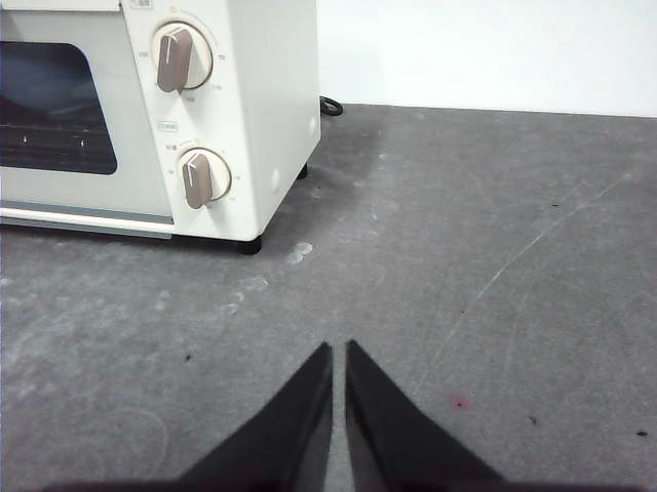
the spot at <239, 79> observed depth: 10.7 inches
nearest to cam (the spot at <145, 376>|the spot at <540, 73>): the spot at <145, 376>
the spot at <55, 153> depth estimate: 13.1 inches
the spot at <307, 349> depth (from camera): 11.1 inches
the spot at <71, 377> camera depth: 10.4 inches
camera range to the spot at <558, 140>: 22.5 inches
